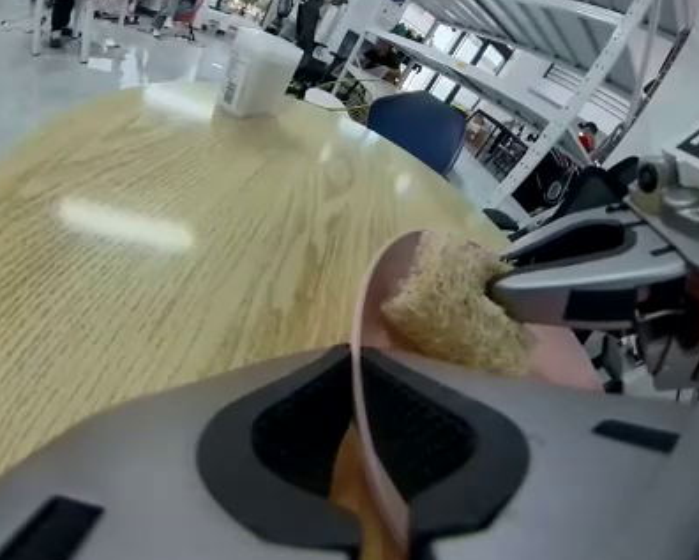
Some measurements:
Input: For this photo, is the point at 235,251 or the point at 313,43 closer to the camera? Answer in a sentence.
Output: Pretty sure it's the point at 235,251.
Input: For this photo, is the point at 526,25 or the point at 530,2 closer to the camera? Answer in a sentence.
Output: Pretty sure it's the point at 530,2.
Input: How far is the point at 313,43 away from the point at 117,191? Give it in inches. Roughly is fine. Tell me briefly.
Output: 107 inches or so.
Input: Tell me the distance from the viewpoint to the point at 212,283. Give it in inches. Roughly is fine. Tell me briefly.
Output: About 5 inches.
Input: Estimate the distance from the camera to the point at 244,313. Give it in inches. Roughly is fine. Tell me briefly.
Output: Looks like 5 inches.
